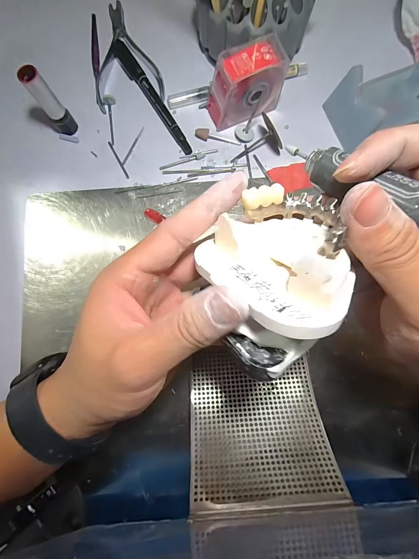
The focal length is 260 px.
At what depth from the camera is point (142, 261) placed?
0.135 meters

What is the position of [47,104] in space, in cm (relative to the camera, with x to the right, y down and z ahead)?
(-14.0, -15.1, 22.3)

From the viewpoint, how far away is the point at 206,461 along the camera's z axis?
17.9 cm

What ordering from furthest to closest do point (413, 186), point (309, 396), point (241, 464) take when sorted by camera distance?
point (309, 396) > point (241, 464) > point (413, 186)

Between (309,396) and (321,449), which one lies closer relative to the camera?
(321,449)

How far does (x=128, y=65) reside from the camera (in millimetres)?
256

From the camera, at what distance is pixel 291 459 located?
17.6cm

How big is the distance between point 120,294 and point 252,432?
0.143m

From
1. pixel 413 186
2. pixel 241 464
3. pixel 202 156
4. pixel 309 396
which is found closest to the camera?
pixel 413 186

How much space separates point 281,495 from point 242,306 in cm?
13.8

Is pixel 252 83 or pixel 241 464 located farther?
pixel 252 83

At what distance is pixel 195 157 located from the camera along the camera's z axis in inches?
9.84

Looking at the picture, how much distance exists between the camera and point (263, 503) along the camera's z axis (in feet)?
0.519

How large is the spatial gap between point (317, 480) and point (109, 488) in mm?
164

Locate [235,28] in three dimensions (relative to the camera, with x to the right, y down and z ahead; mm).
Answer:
(22, -212, 218)

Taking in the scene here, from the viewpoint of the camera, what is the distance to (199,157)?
9.84 inches

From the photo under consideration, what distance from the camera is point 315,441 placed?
0.184 m

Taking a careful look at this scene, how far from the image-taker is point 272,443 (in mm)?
185

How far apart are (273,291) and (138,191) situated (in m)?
0.188

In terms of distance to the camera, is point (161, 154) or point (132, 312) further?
point (161, 154)

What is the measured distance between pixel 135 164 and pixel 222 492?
0.276 metres

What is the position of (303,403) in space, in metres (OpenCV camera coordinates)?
(0.074, 0.097, 0.202)

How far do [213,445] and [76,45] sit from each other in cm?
39.0
